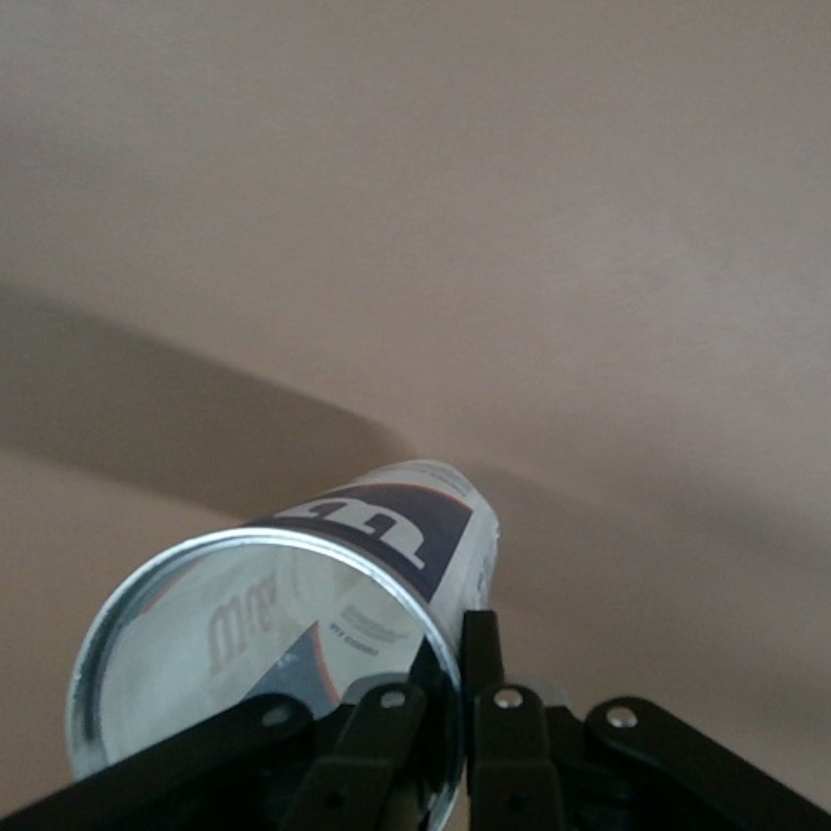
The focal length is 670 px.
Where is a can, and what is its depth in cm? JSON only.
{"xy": [338, 596], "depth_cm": 20.3}
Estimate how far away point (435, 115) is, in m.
0.331
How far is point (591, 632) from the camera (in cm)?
43.7
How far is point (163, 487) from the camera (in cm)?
35.5
